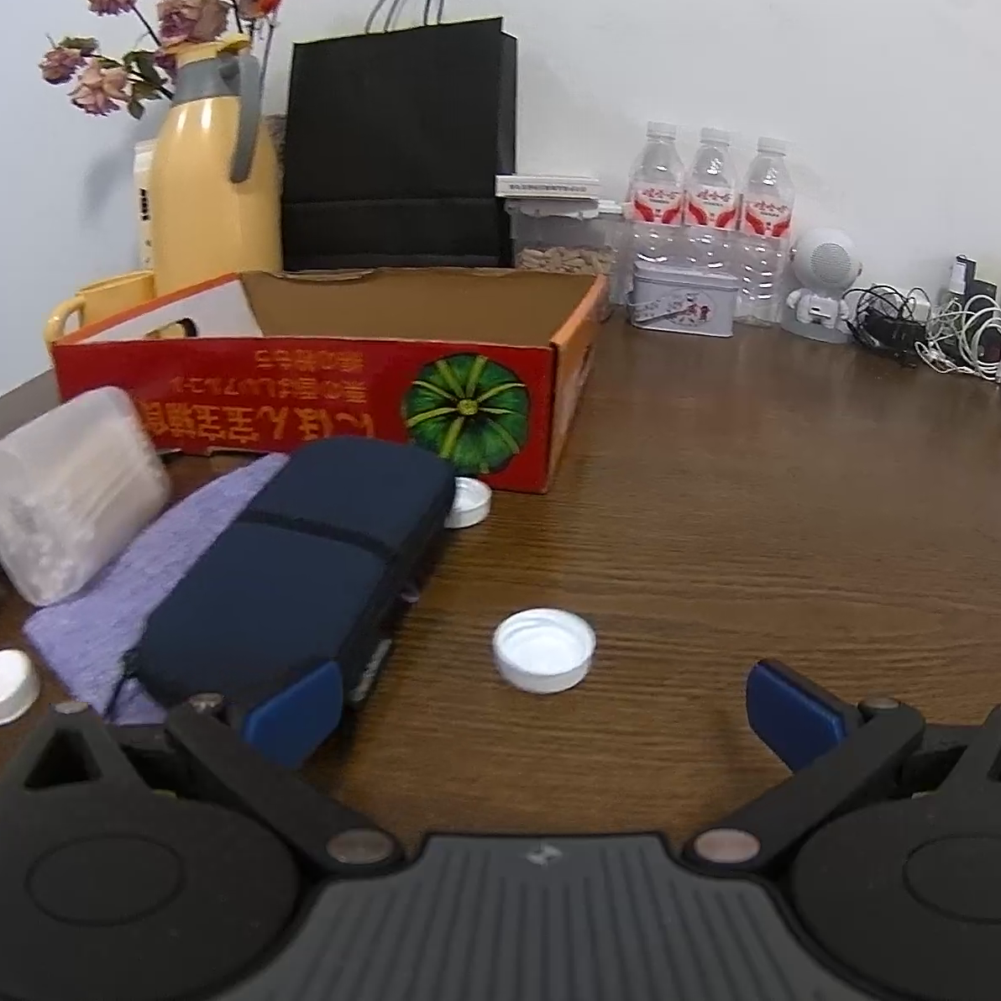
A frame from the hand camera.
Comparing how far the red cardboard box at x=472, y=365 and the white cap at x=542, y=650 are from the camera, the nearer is the white cap.
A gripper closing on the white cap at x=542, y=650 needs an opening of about 3.0 centimetres.
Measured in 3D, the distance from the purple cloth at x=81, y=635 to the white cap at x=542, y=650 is 15.8 centimetres.
